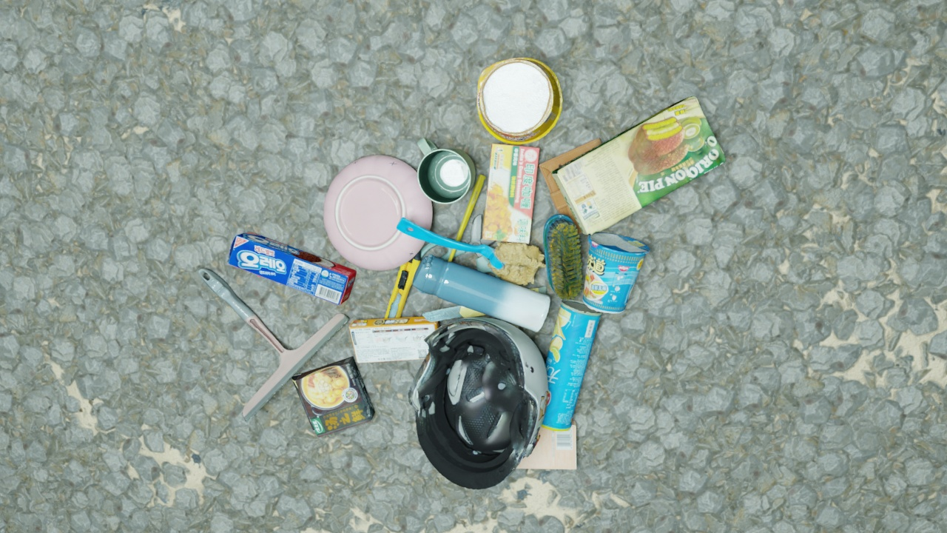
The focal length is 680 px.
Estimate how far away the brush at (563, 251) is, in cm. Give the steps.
Edge pixels: (559, 213), (568, 299)
Physical size across the view ≈ 13.9 cm
Size in the image = √((568 − 559)² + (299 − 213)²) = 86 px
Distance = focal length × physical size / size in the image = 680 × 13.9 / 86 = 109.9 cm
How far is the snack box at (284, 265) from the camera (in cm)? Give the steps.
Edge pixels: (231, 244), (351, 289)
Physical size across the view ≈ 21.9 cm
Size in the image = √((351 − 231)² + (289 − 244)²) = 128 px
Distance = focal length × physical size / size in the image = 680 × 21.9 / 128 = 116.3 cm
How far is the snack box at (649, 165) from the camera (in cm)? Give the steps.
Edge pixels: (568, 205), (710, 127)
Physical size across the view ≈ 25.0 cm
Size in the image = √((710 − 568)² + (205 − 127)²) = 162 px
Distance = focal length × physical size / size in the image = 680 × 25.0 / 162 = 104.9 cm
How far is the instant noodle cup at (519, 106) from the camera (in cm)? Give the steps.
Edge pixels: (519, 57), (519, 144)
Physical size across the view ≈ 13.3 cm
Size in the image = 144 − 57 = 87 px
Distance = focal length × physical size / size in the image = 680 × 13.3 / 87 = 104.0 cm
